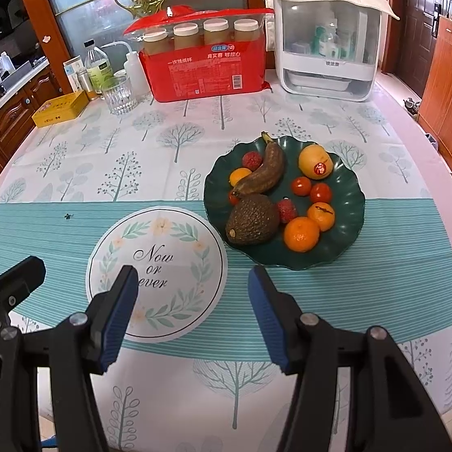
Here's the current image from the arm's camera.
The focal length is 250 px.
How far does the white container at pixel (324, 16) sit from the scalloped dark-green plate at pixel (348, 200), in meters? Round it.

0.41 meters

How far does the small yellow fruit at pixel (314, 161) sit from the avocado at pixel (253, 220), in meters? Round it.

0.15 meters

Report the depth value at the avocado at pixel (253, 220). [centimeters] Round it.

28 centimeters

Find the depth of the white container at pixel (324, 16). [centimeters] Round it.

36 centimeters

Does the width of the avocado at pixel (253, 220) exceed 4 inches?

no

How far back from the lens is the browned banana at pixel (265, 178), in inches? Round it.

13 inches

